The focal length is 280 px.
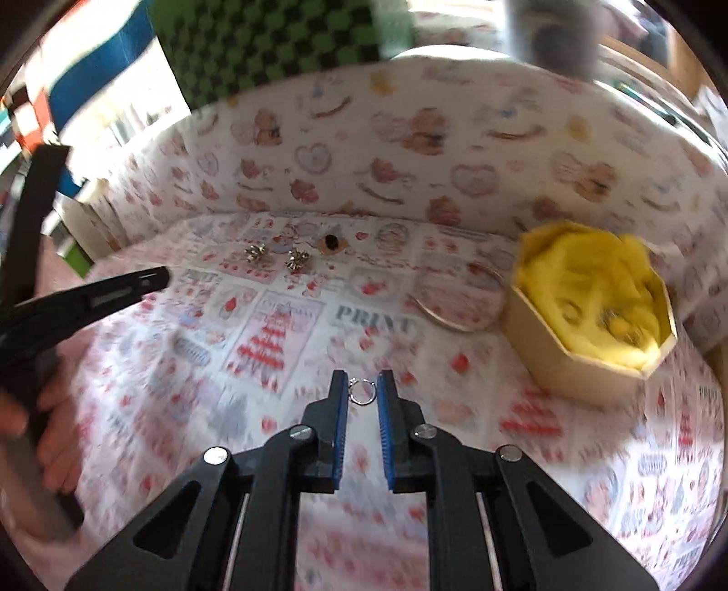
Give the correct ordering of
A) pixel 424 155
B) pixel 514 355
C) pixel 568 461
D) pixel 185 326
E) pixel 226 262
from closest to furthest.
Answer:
1. pixel 568 461
2. pixel 514 355
3. pixel 424 155
4. pixel 185 326
5. pixel 226 262

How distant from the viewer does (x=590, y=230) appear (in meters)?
0.146

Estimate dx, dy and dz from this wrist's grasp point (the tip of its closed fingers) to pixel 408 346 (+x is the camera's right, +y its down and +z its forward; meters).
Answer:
(0.027, -0.013, 0.036)

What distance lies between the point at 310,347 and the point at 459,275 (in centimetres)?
11.5

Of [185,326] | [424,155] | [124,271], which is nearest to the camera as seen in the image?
[424,155]

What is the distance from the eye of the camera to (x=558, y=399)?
12.5 centimetres

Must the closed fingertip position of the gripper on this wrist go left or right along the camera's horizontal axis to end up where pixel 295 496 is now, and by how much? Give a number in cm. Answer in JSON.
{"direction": "left", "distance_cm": 1.8}

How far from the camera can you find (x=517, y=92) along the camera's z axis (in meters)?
0.112

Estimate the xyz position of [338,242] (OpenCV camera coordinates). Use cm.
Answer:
(-2.0, -5.4, 23.0)

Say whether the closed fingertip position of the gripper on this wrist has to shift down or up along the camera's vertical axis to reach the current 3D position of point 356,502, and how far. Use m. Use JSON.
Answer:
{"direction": "down", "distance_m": 0.062}

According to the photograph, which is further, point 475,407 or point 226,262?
point 226,262

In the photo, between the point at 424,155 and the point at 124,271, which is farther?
the point at 124,271

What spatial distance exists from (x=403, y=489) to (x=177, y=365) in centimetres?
19.3

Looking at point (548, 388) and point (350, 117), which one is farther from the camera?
point (350, 117)

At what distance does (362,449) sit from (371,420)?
1.7cm

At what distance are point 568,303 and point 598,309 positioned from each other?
0.081 feet

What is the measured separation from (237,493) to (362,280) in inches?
6.42

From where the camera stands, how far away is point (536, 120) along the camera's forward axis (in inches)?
4.74

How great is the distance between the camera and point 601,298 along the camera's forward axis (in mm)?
138

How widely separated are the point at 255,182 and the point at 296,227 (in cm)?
6.8

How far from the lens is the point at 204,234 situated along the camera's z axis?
0.280 meters

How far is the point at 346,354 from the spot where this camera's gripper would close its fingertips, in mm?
43

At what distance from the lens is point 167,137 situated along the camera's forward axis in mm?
214

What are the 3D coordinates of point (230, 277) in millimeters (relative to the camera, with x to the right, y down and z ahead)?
(-115, -26, 224)

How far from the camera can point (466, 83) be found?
0.121m

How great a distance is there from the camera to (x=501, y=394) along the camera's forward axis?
5.39 inches

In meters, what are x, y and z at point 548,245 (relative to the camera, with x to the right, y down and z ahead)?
(0.133, -0.044, 0.163)
